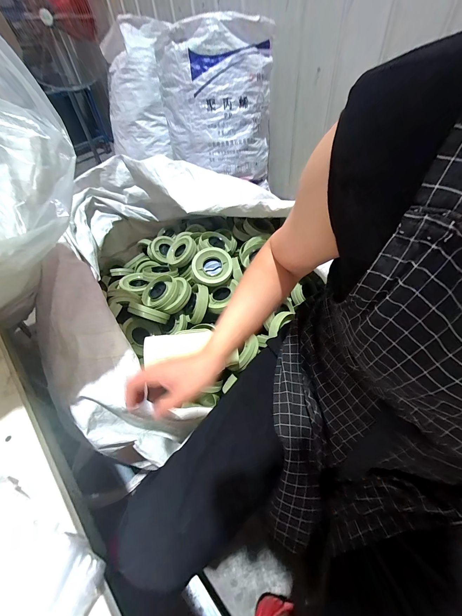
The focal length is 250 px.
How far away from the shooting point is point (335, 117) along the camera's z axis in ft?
5.06

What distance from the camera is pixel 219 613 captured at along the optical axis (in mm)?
605

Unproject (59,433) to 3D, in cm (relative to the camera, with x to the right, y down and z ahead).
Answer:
(-46.6, 34.2, 69.2)

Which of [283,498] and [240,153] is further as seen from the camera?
[240,153]

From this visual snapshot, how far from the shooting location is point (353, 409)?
13.45 inches

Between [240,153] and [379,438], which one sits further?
[240,153]

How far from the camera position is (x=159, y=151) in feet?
6.65

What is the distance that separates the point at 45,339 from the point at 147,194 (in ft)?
2.79

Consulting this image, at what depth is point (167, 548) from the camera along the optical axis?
28.5 cm

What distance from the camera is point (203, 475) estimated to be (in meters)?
0.32

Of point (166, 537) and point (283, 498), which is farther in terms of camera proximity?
point (283, 498)

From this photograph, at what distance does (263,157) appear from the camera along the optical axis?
1.70 meters

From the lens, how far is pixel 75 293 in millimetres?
711

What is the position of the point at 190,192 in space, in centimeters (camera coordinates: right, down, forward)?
(-18.7, -52.6, 116.1)

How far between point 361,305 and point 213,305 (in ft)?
2.03

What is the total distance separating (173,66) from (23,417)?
1759mm

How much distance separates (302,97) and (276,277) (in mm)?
1542

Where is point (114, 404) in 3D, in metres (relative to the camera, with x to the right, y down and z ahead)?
(-0.246, 0.205, 0.538)

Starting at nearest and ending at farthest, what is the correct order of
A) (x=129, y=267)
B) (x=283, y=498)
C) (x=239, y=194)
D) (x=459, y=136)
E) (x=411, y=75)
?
(x=459, y=136) < (x=411, y=75) < (x=283, y=498) < (x=239, y=194) < (x=129, y=267)

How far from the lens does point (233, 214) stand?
1007mm

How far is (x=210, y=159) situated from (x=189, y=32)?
1.780 ft

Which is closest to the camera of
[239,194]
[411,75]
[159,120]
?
[411,75]

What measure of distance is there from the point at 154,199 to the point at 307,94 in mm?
1038
